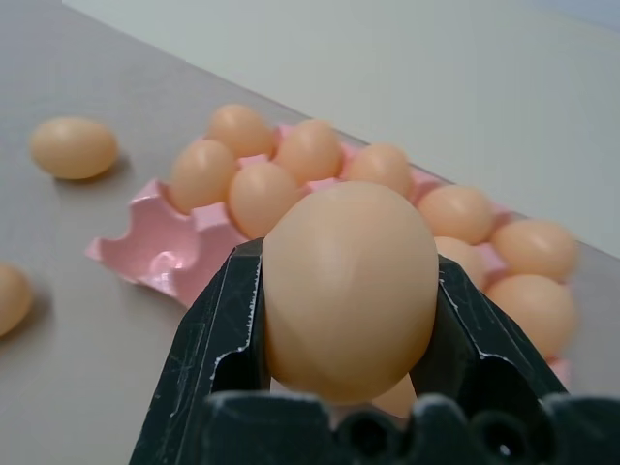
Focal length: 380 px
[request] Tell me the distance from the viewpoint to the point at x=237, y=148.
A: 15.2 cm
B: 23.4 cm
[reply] B
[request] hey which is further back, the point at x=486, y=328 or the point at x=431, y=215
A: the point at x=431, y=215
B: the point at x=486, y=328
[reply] A
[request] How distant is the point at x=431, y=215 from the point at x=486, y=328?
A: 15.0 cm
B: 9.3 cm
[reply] A
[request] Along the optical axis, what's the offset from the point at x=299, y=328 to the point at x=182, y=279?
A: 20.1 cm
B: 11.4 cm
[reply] B
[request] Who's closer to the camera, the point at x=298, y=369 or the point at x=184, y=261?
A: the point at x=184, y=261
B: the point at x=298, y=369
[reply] B
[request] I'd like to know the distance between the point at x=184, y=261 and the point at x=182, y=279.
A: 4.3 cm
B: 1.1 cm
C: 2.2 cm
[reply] C
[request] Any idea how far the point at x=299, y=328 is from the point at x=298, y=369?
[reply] 0.8 cm
